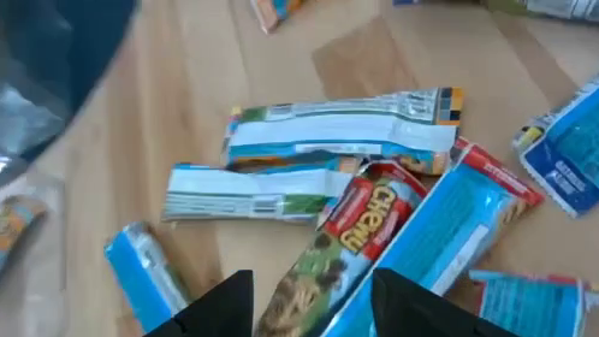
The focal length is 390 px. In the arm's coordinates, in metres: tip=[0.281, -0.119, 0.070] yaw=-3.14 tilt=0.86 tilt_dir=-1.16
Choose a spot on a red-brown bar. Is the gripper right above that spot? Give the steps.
Red-brown bar: pixel (331, 271)
Going straight down, the gripper lands at: (366, 321)
Offset right in the image ≈ -0.014 m
Offset up in the image ≈ 0.023 m
Image right, in the arm's axes = (cos(yaw), sin(yaw)) = (cos(-3.14), sin(-3.14)) = (-1.000, -0.002)
Image up, in the arm's axes = (-sin(yaw), cos(yaw)) = (0.002, -1.000)
Move = offset right × image right + offset up × image up = -0.014 × (-1.000, -0.002) + 0.023 × (0.002, -1.000) = (0.014, -0.023) m
Goal = tip + move = (0.281, -0.119) + (0.014, -0.023) = (0.295, -0.142) m
Distance to move = √(0.014² + (-0.023)²) = 0.027 m
Lined up (within 0.02 m)? 0.027 ≥ 0.02, so no
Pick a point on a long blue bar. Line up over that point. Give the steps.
Long blue bar: pixel (432, 271)
Going straight down, the gripper lands at: (366, 321)
Offset right in the image ≈ 0.028 m
Offset up in the image ≈ 0.017 m
Image right, in the arm's axes = (cos(yaw), sin(yaw)) = (cos(-3.14), sin(-3.14)) = (-1.000, -0.002)
Image up, in the arm's axes = (-sin(yaw), cos(yaw)) = (0.002, -1.000)
Move = offset right × image right + offset up × image up = 0.028 × (-1.000, -0.002) + 0.017 × (0.002, -1.000) = (-0.028, -0.017) m
Goal = tip + move = (0.281, -0.119) + (-0.028, -0.017) = (0.253, -0.136) m
Distance to move = √((-0.028)² + (-0.017)²) = 0.033 m
Already lined up (within 0.02 m)? 0.033 ≥ 0.02, so no
